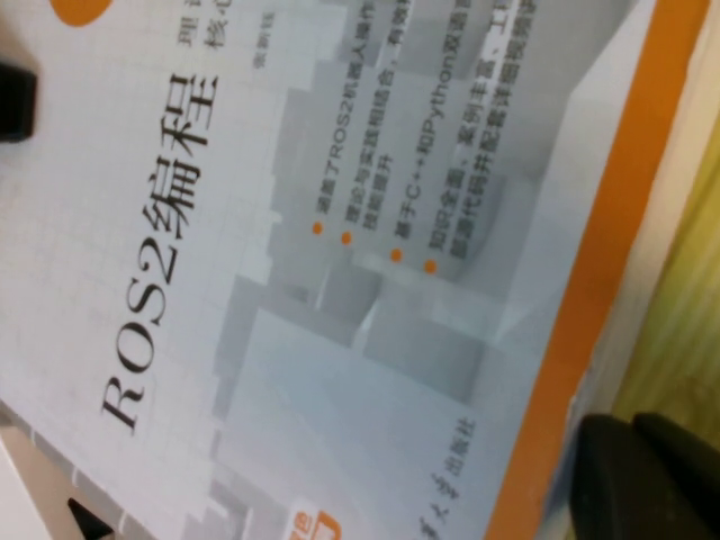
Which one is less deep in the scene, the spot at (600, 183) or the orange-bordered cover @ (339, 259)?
The spot at (600, 183)
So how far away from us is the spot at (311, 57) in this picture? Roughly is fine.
6 inches
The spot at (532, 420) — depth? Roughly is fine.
5 inches
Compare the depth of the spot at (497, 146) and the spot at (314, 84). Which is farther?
The spot at (314, 84)
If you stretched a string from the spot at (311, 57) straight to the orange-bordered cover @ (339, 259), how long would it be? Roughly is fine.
2 inches
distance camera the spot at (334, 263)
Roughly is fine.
6 inches
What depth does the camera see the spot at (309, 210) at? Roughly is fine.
6 inches
